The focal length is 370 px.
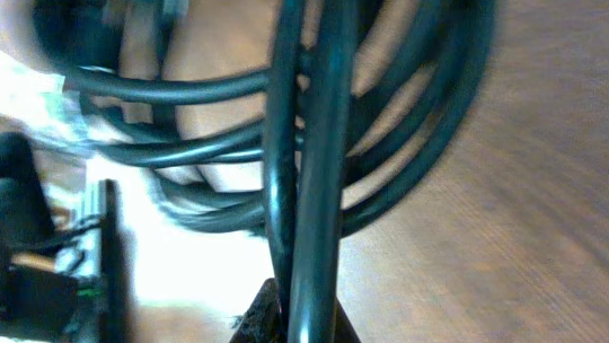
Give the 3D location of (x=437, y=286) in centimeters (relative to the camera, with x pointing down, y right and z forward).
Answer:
(6.3, 7.3, 20.3)

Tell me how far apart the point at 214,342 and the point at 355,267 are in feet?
0.417

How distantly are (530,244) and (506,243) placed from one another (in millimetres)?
11

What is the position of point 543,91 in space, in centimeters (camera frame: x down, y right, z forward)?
(-4.7, 14.1, 21.8)

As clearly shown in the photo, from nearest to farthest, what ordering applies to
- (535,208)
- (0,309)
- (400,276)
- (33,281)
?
(535,208) < (400,276) < (0,309) < (33,281)

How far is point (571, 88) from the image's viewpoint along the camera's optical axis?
0.687 ft

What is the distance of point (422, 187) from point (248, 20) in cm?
36.8

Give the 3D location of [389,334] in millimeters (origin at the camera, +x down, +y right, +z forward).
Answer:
(91, 48, 205)

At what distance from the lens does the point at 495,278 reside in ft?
0.617

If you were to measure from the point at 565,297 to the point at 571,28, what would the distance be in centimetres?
16.2

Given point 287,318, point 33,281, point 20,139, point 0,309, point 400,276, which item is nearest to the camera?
point 287,318

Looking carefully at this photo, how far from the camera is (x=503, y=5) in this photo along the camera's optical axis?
0.861 feet

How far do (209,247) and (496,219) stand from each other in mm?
233

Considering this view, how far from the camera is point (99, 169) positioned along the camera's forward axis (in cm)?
56.6

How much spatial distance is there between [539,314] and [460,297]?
0.035 m

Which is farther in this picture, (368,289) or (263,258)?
(263,258)

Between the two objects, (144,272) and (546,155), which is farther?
(144,272)

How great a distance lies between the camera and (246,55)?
0.453 m

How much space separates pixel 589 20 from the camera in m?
0.221

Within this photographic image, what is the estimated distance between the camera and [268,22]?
45.9 cm

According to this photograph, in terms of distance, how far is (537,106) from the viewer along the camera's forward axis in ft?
0.707

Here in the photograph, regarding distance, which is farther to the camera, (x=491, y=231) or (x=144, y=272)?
(x=144, y=272)

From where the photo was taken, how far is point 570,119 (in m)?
0.202
